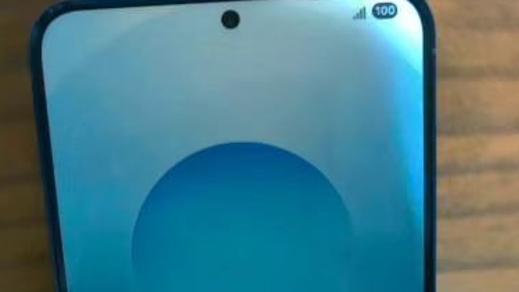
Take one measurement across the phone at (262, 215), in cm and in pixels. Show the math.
Actual size ≈ 7.7 cm
Endpoints: (49, 215), (433, 215)
Size in the image = 433 - 49 = 384 px
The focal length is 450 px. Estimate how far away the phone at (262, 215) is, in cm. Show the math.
Depth = focal length * actual size / size in the image = 450 * 7.7 / 384 = 9.0 cm
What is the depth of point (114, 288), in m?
0.09
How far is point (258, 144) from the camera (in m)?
0.09
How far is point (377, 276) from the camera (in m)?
0.09
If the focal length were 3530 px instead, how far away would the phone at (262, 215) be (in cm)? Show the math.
Depth = focal length * actual size / size in the image = 3530 * 7.7 / 384 = 70.8 cm
